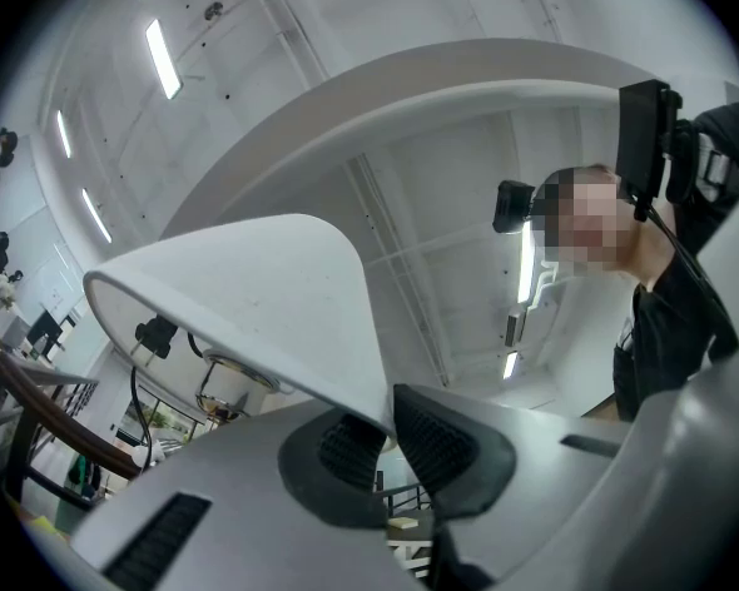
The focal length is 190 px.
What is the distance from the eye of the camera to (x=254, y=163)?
742mm

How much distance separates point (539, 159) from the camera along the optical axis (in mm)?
1322

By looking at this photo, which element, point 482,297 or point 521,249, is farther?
point 482,297

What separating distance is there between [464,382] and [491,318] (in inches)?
106.60

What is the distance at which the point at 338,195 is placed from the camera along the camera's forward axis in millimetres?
1953

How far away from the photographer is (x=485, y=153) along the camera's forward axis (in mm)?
1498

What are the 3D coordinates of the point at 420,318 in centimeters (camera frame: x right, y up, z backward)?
(84.1, -38.9, -306.1)

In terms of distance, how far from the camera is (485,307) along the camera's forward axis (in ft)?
9.490

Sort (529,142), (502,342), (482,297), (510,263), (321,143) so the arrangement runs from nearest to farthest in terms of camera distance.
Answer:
(321,143) < (529,142) < (510,263) < (482,297) < (502,342)

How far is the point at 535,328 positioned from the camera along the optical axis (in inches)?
93.56

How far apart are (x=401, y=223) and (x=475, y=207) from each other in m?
0.908

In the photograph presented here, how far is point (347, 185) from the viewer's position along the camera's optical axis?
6.113 feet

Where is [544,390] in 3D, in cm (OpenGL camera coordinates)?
(454.8, -253.2, -352.3)

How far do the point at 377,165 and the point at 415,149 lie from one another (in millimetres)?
421

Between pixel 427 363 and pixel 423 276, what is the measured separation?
250.1 centimetres

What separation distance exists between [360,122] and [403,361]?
13.937 feet

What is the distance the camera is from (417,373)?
14.735 ft

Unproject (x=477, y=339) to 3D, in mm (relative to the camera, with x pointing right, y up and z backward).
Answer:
(2204, -921, -3470)

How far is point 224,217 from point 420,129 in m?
1.827

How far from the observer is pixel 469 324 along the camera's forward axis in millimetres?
3202

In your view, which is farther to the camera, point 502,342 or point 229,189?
point 502,342

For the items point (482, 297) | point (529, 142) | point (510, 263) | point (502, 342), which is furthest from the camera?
point (502, 342)

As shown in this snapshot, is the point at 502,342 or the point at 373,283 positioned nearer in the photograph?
the point at 373,283
